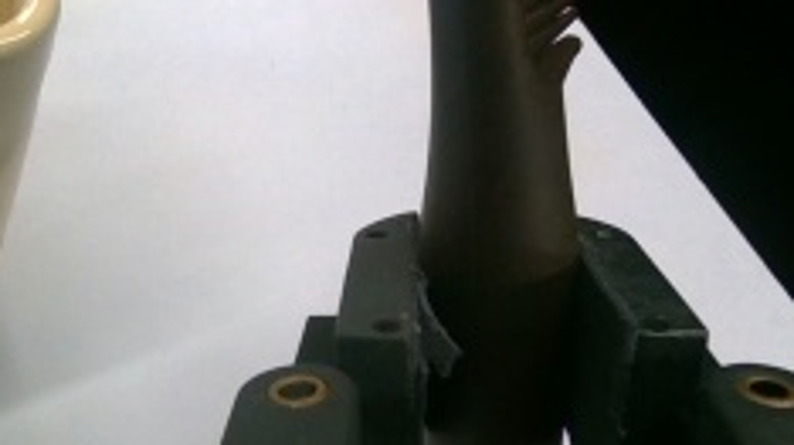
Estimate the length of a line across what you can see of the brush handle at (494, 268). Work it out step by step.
Real span ≈ 1.9 cm
Edge pixels: (422, 268), (578, 268)
Span in the image = 578 − 422 = 156 px
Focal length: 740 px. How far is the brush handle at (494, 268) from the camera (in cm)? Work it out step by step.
Distance = focal length × real span ÷ span in the image = 740 × 1.9 ÷ 156 = 9.0 cm
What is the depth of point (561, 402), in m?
0.096
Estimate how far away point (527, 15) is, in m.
0.083
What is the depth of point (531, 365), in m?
0.092
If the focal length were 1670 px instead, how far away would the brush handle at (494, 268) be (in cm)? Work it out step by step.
Distance = focal length × real span ÷ span in the image = 1670 × 1.9 ÷ 156 = 20.3 cm
